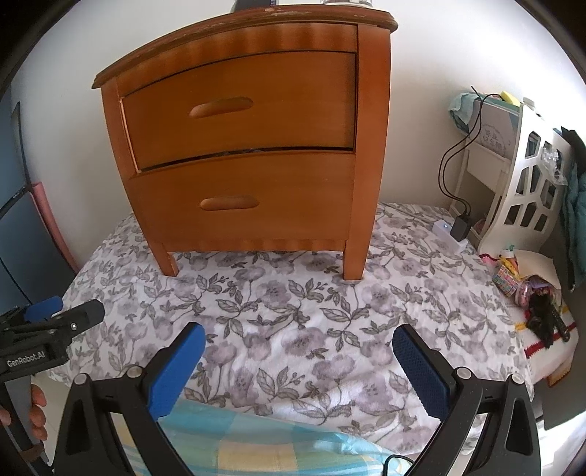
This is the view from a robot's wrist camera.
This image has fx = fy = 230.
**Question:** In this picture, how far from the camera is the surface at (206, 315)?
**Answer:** The surface at (206, 315) appears at a camera distance of 409 millimetres.

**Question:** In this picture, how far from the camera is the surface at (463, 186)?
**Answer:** The surface at (463, 186) appears at a camera distance of 631 millimetres.

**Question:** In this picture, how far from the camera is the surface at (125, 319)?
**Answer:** The surface at (125, 319) appears at a camera distance of 395 millimetres.

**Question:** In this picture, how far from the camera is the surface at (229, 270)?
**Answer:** The surface at (229, 270) appears at a camera distance of 506 millimetres.

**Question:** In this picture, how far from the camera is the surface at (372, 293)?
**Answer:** The surface at (372, 293) appears at a camera distance of 438 millimetres.

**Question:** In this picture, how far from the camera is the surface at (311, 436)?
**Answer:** The surface at (311, 436) appears at a camera distance of 168 millimetres.

